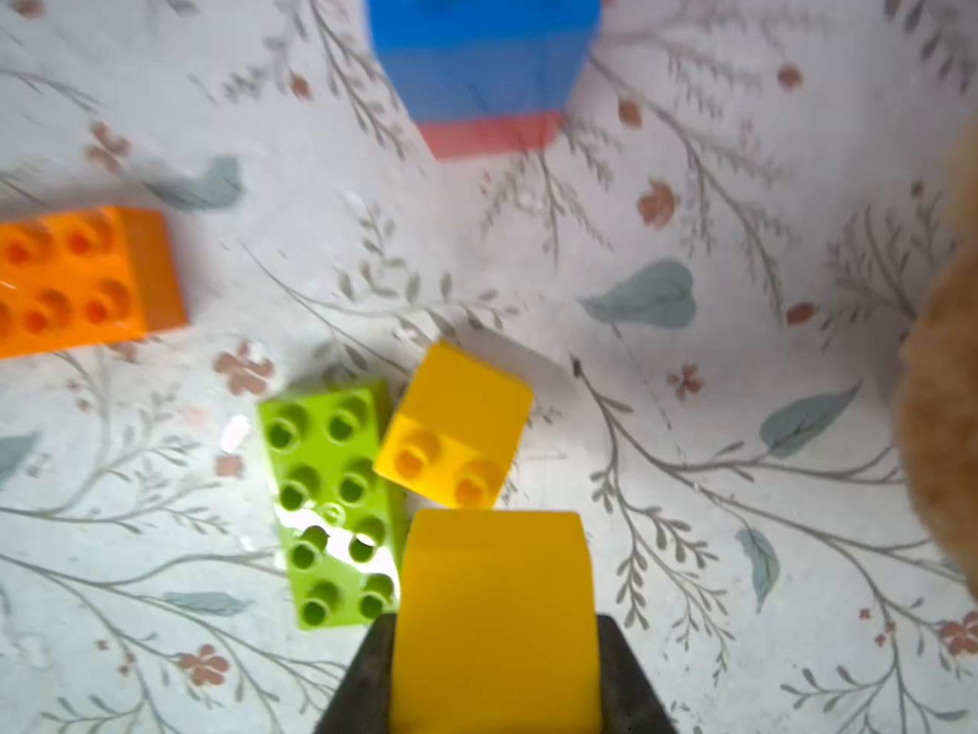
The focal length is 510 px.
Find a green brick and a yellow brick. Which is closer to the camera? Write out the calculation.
Green brick: pixel (342, 516), depth ~ 13.9 cm
Yellow brick: pixel (497, 661), depth ~ 7.7 cm
Compare the depths: 7.7 < 13.9
Answer: yellow brick
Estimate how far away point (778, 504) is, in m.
0.159
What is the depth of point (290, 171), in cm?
14.4
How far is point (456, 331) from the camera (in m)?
0.151
